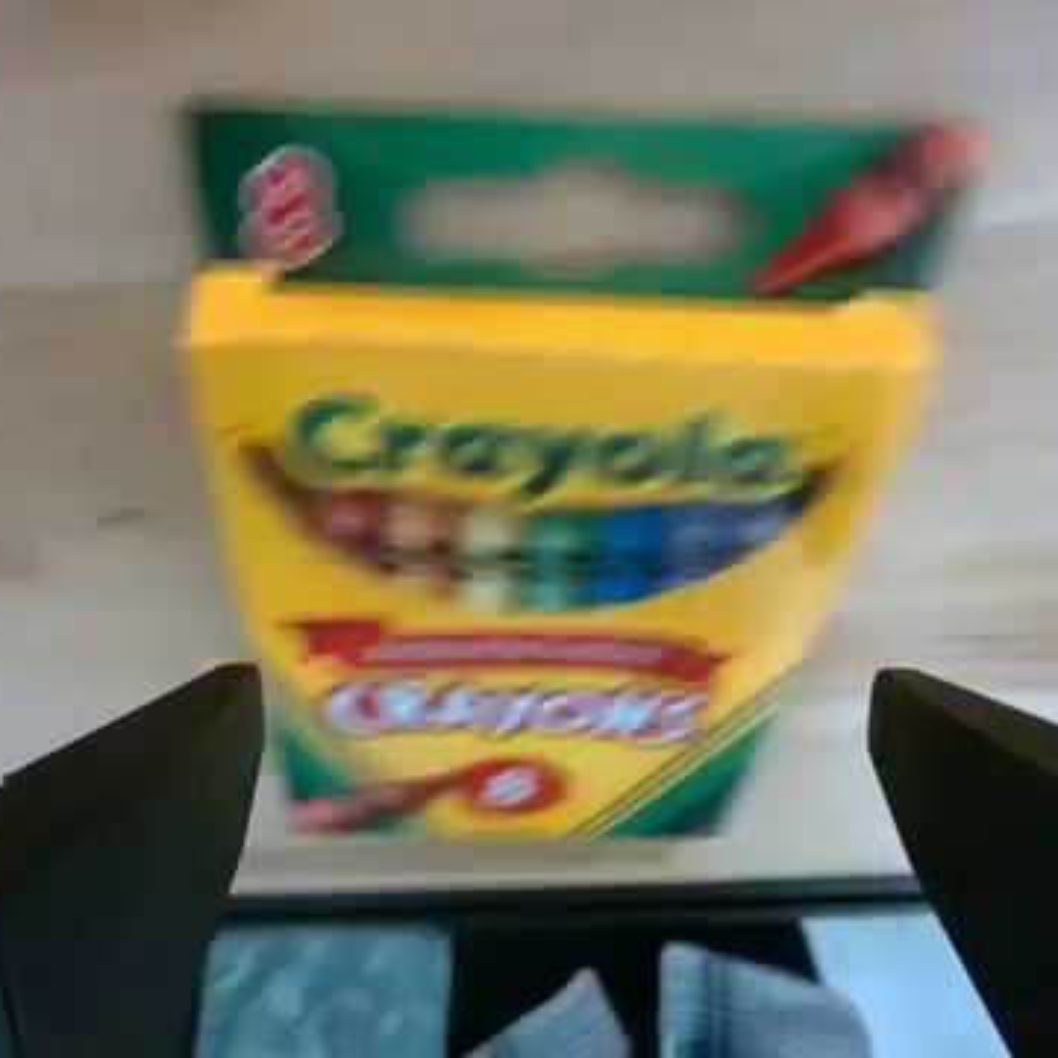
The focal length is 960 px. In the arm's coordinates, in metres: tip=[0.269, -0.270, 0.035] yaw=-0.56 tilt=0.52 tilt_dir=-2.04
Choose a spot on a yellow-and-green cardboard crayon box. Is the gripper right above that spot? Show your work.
Yellow-and-green cardboard crayon box: at (556, 551)
Going straight down, the gripper lands at: (561, 646)
Gap right in the image: about -0.001 m
Gap up in the image: about 0.017 m
Image right, in the arm's axes = (cos(yaw), sin(yaw)) = (cos(-0.56), sin(-0.56)) = (0.847, -0.531)
Image up, in the arm's axes = (-sin(yaw), cos(yaw)) = (0.531, 0.847)
Move = gap right * image right + gap up * image up = -0.001 * (0.847, -0.531) + 0.017 * (0.531, 0.847) = (0.008, 0.015) m
New position = tip + move = (0.269, -0.270) + (0.008, 0.015) = (0.277, -0.255) m
Distance to move = sqrt(0.008^2 + 0.015^2) = 0.017 m
Lined up (within 0.02 m)? 0.017 < 0.02, so yes
